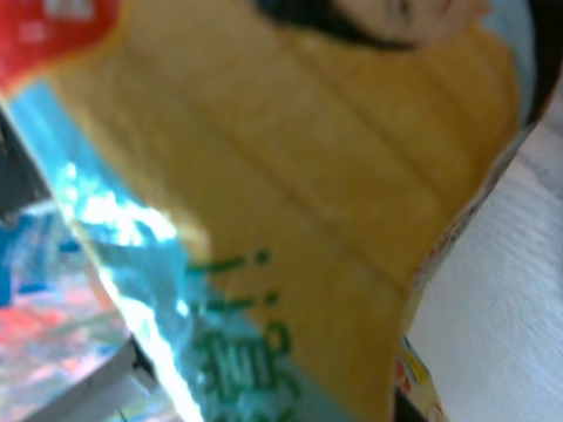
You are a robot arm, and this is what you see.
Input: How far are the point at [93, 303] and the point at [486, 403] from each other (m)? Round it.
Output: 1.16
Input: Which is farther out, the point at [93, 303] or the point at [486, 403]?
Output: point at [93, 303]
Input: I'd like the distance from the camera to the point at [442, 277]. (in m) Round it.
Output: 0.21
Input: At what distance from the camera does the point at [536, 131] appear (m)? Round it.
Output: 0.14
Input: The point at [554, 149] to the point at [442, 277], how far (m)? Round it.
Output: 0.09
Input: How far back from the lens is the point at [514, 321] (m)? Round it.
Output: 0.17
Input: Taking depth into account, what's the distance between the point at [536, 131] and the point at [514, 321] (m)? Round it.
Output: 0.09
